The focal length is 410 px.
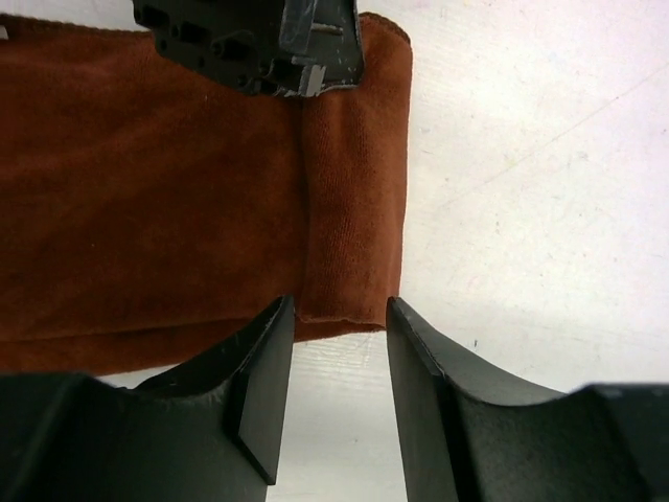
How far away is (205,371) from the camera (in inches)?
3.17

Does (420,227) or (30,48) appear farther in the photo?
(420,227)

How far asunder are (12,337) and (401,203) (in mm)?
198

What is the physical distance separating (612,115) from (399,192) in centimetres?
18.2

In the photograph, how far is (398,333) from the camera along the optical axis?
112 mm

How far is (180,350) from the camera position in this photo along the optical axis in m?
0.211

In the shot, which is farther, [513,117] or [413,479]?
[513,117]

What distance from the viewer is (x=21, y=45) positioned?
0.181 metres

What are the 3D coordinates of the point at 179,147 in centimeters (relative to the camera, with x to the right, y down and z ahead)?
(-7.8, -5.2, 19.5)

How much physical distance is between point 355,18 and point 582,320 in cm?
24.4

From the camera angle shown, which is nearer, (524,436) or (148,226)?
(524,436)

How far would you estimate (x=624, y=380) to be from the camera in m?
0.298

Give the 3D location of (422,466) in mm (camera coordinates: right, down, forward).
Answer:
(16, 42, 81)

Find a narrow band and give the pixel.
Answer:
(350, 200)

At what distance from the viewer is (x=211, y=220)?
0.666 ft

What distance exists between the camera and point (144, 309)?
0.199 m

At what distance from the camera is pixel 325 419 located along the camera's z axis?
23.9 cm

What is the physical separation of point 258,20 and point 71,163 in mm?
124
